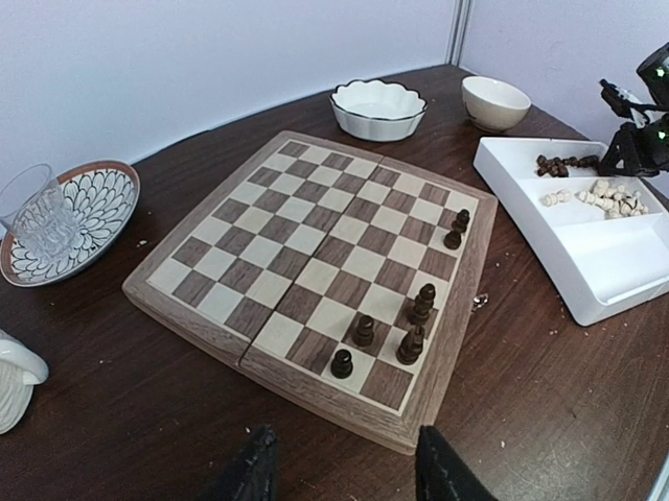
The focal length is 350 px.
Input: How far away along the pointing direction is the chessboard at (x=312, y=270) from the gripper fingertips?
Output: 20.4 cm
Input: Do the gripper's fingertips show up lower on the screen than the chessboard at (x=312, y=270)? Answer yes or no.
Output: yes
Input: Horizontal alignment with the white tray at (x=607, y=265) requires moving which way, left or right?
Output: right
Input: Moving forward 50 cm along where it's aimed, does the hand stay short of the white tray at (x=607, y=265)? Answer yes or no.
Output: no
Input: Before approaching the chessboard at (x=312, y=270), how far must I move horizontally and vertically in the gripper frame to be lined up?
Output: left by 3.0 cm / down by 4.3 cm
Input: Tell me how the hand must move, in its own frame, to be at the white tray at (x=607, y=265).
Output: right by 31.4 cm / down by 6.0 cm / forward by 25.1 cm
